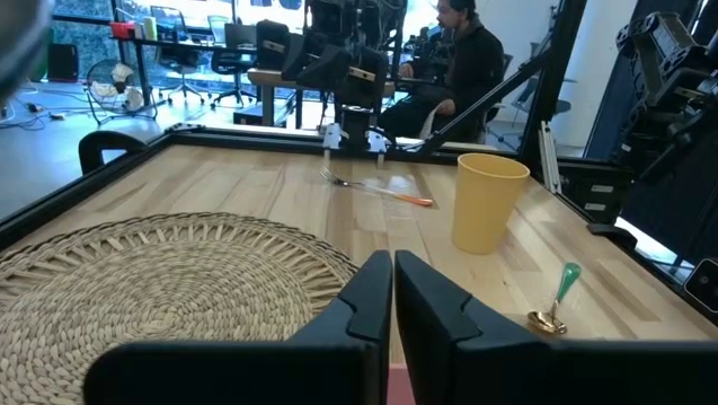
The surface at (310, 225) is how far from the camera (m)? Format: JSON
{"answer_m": 0.479}

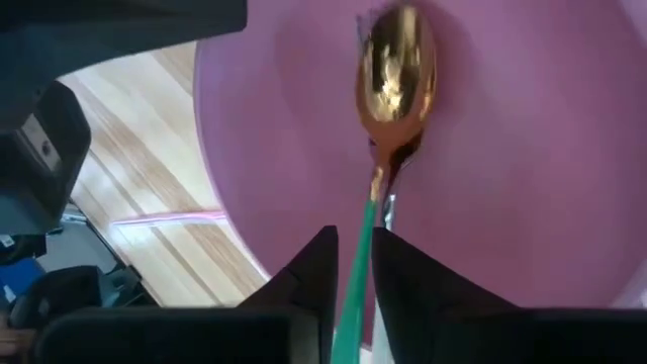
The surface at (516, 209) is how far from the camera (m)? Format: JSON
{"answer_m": 0.141}

